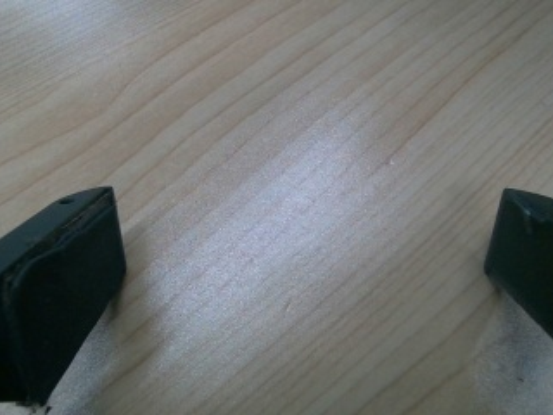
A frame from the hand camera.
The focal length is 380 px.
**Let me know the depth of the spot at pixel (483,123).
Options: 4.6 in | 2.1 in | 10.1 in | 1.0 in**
4.6 in

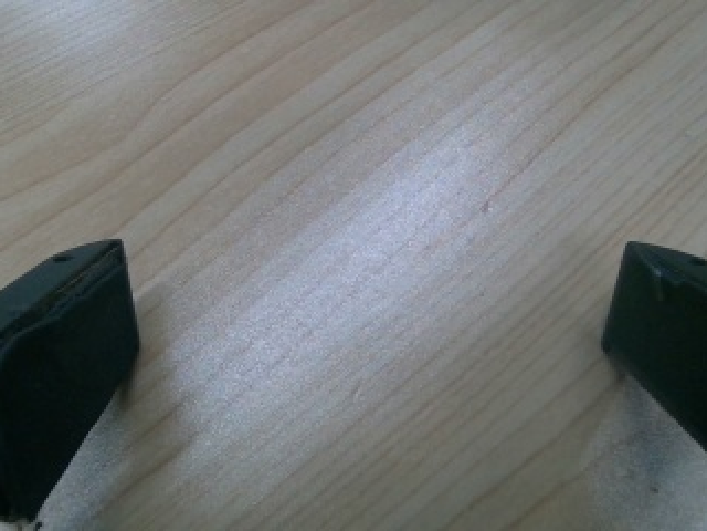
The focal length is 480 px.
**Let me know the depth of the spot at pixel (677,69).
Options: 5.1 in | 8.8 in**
5.1 in

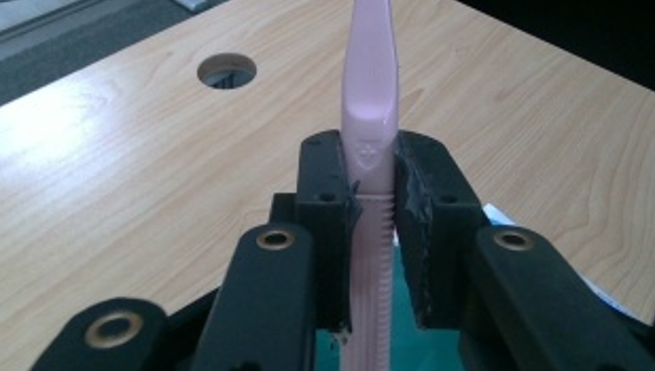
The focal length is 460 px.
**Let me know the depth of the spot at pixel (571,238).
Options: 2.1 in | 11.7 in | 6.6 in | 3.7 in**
11.7 in

